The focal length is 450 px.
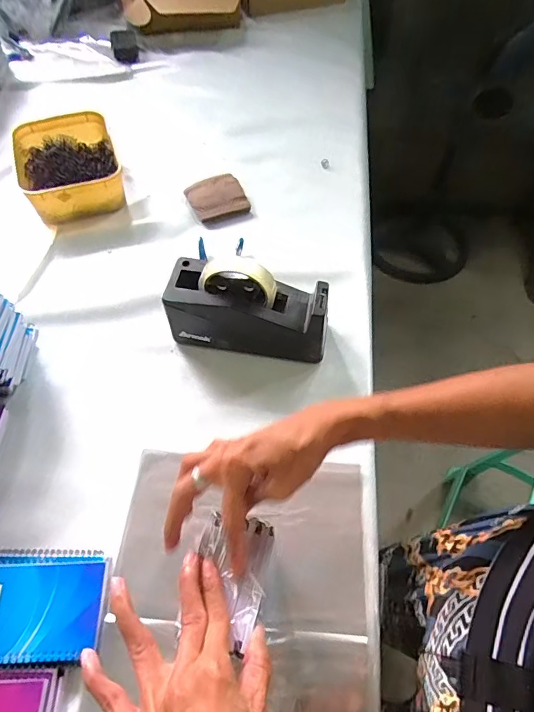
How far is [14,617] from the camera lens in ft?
1.398

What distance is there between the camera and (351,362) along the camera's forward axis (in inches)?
23.96

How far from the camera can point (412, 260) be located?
6.314 feet

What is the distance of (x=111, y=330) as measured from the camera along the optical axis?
0.645m

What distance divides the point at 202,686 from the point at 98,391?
419 millimetres

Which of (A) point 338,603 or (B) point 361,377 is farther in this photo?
(B) point 361,377

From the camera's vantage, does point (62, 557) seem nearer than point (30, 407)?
Yes

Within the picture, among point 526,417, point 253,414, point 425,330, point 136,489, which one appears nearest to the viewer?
point 526,417

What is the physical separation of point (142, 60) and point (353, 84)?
19.75 inches

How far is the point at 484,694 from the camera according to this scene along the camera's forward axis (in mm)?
265

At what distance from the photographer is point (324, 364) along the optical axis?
0.600 meters

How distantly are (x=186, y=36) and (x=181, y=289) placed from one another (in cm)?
91.0

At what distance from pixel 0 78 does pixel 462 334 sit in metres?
1.629

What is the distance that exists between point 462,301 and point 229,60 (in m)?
1.220

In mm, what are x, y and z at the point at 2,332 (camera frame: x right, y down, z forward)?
(-319, -28, 545)

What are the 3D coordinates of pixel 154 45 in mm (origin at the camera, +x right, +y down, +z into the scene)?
(-276, -759, 1113)

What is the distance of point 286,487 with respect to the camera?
0.331 m

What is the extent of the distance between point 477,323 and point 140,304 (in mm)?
1472

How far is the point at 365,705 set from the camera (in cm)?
40.5

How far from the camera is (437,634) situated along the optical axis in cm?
35.8

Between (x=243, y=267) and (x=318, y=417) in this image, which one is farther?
(x=243, y=267)

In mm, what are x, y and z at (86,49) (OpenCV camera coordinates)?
(-424, -722, 1070)

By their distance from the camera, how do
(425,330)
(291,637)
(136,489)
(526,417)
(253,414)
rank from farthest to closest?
(425,330)
(253,414)
(136,489)
(291,637)
(526,417)
